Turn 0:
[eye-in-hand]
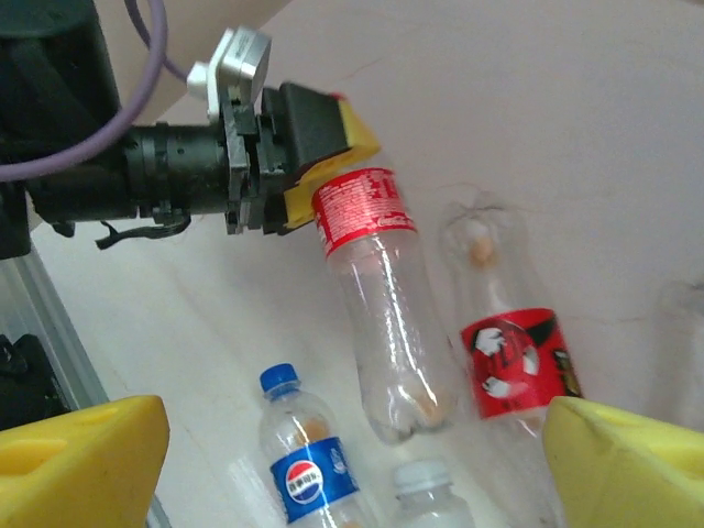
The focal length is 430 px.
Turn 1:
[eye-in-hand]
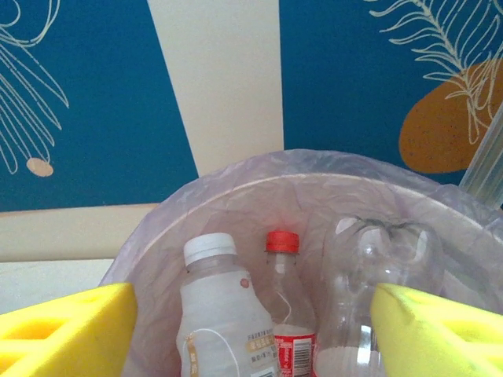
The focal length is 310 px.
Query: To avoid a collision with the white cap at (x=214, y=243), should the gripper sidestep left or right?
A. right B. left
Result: A
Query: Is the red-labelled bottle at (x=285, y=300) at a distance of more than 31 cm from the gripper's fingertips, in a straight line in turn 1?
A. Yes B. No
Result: B
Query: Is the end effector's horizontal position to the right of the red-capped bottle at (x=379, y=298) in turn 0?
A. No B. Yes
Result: A
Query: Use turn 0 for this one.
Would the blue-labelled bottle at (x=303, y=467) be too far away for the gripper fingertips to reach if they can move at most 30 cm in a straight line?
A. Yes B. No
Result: B
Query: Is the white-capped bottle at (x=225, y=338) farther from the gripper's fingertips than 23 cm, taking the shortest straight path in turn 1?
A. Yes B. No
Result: B
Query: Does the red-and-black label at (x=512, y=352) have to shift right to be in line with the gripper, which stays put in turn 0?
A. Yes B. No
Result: B
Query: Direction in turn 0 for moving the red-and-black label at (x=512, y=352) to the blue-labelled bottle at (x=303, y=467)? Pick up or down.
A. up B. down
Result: B
